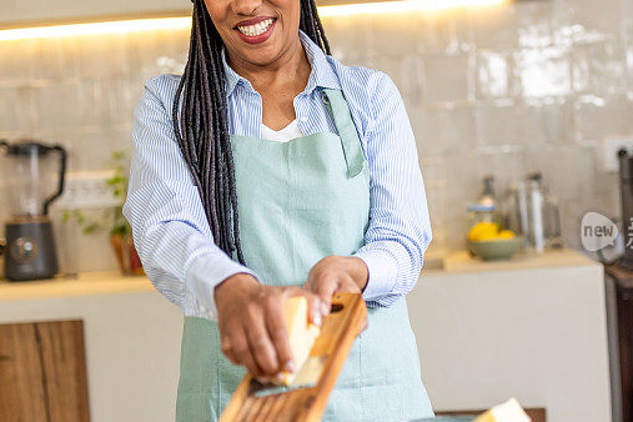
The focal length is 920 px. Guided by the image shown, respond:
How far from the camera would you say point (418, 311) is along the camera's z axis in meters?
2.65

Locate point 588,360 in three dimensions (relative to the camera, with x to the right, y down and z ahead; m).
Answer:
(0.78, 0.43, 2.61)

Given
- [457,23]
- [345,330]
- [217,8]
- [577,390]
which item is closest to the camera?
[345,330]

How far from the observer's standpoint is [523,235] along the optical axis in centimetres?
299

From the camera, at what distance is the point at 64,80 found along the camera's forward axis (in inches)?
130

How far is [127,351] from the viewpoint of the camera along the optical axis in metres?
2.74

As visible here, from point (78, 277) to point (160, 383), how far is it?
65 cm

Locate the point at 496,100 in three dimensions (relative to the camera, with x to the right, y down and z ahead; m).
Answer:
(0.61, -0.38, 3.13)

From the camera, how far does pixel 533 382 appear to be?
263 centimetres

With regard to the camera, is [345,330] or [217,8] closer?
[345,330]

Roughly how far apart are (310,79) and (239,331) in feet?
2.32

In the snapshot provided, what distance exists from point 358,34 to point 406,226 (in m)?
1.68

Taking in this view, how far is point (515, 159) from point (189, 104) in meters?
1.72

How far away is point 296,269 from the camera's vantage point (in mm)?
1640

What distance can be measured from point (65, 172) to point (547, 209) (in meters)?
1.67

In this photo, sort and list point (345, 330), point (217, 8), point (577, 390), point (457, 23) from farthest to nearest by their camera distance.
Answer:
point (457, 23) > point (577, 390) > point (217, 8) > point (345, 330)

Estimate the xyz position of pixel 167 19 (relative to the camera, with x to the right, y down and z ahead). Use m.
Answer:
(-0.50, -0.64, 3.15)

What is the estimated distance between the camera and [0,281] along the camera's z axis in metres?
3.24

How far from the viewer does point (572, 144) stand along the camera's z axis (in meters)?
3.11

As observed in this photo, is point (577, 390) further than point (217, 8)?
Yes

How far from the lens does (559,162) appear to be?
3.11 meters

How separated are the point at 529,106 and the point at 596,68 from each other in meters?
0.25

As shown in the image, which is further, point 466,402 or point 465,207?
point 465,207
